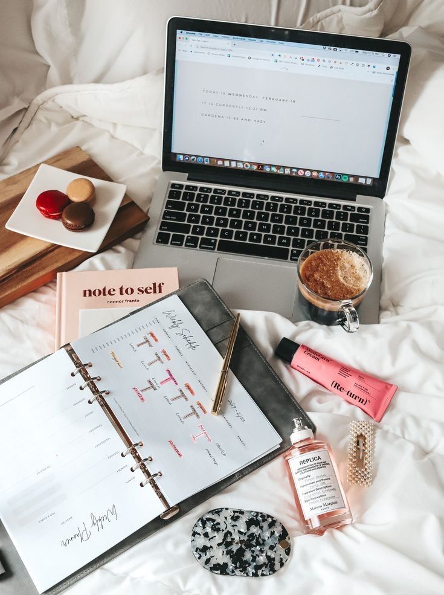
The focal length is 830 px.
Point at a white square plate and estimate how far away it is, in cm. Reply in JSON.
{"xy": [55, 227], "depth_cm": 105.6}
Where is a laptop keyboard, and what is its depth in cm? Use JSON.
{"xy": [256, 221], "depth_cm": 109.3}
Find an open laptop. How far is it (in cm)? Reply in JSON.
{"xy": [272, 154], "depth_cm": 110.4}
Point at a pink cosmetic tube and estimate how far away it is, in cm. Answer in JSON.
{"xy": [339, 378], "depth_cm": 95.9}
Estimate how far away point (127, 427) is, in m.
0.920
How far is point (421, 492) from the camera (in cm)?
87.8
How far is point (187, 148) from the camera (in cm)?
111.6
